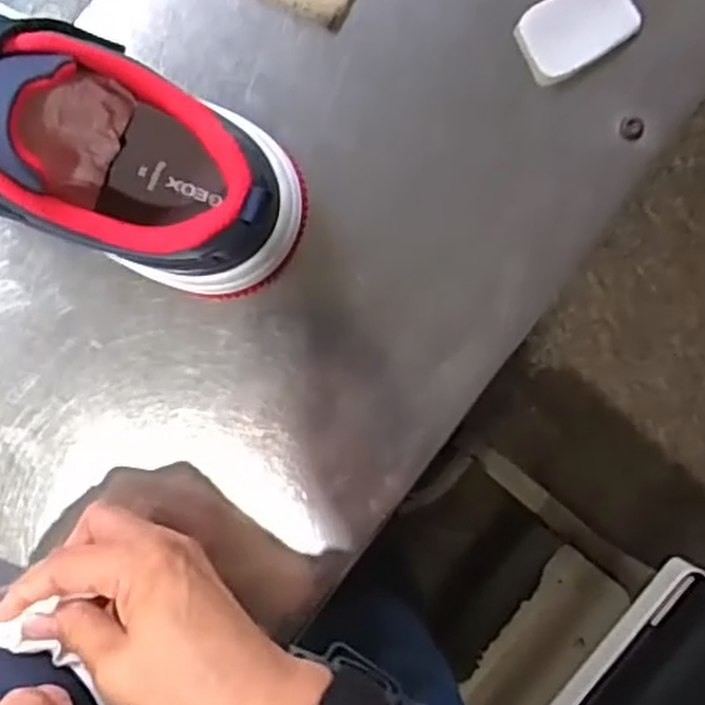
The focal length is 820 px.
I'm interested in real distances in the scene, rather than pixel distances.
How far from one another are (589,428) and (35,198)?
0.968 m

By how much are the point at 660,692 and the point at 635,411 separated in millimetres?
595

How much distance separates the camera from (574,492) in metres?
1.145

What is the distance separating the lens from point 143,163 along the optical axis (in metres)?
0.354

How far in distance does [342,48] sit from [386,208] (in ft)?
0.272

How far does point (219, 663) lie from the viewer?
0.996ft

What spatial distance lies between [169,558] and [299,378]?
0.379 feet

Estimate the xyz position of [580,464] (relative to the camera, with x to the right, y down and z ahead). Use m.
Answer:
(0.306, 0.150, 1.142)

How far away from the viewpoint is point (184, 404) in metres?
0.396

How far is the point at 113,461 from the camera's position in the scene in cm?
39.1

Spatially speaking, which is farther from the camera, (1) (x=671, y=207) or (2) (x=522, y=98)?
(1) (x=671, y=207)

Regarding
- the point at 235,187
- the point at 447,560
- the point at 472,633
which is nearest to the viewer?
the point at 235,187

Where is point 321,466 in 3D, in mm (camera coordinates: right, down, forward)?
(-15, 56, 405)

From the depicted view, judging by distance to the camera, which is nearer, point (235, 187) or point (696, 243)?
point (235, 187)

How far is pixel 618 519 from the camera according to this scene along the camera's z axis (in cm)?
114.3

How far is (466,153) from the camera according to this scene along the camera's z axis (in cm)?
40.2

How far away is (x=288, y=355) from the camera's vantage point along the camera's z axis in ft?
1.314

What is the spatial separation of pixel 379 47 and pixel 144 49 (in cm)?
11.5

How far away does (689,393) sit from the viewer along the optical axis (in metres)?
1.150

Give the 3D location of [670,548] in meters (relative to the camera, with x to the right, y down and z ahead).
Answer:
(0.421, 0.258, 1.143)

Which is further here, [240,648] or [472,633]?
[472,633]

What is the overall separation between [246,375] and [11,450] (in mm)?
118

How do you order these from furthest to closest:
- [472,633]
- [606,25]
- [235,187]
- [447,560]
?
[447,560] > [472,633] > [606,25] > [235,187]
